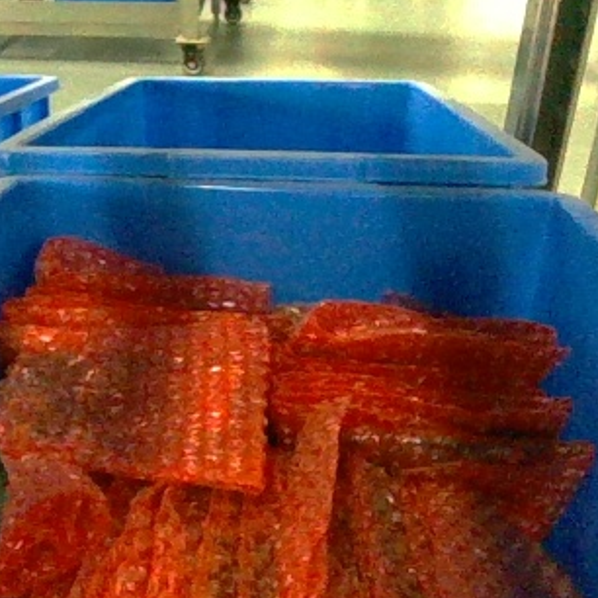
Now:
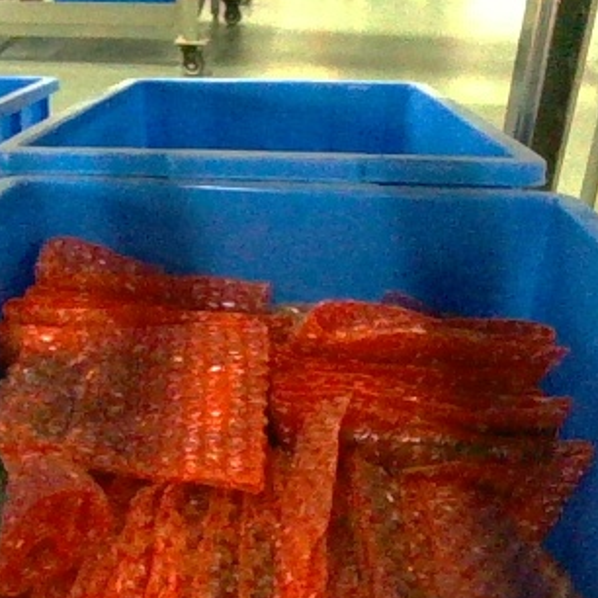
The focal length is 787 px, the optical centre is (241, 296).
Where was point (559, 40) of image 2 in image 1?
[560, 38]
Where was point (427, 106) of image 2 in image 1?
[427, 105]
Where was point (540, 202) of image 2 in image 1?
[540, 201]
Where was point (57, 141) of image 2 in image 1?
[57, 140]
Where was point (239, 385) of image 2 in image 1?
[239, 386]
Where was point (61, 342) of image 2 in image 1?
[60, 343]
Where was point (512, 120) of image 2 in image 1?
[514, 119]
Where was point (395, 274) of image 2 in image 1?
[395, 274]
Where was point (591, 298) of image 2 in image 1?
[592, 298]
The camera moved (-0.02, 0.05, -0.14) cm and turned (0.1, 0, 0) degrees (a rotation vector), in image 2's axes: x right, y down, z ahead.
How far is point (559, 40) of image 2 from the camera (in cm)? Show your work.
In image 1: (560, 38)
Lens distortion: small
Without the rotation = (560, 38) rotated by (-0.1, 0, 0) degrees = (560, 40)
Parallax in x = 560 - 559 = 1 px, too small to triangulate
Depth by eye ~ 70.9 cm
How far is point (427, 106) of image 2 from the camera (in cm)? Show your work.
In image 1: (427, 105)
Lens distortion: small
Without the rotation = (427, 105) rotated by (-0.1, 0, 0) degrees = (427, 106)
Parallax in x = 427 - 427 = 0 px, too small to triangulate
Depth by eye ~ 81.9 cm
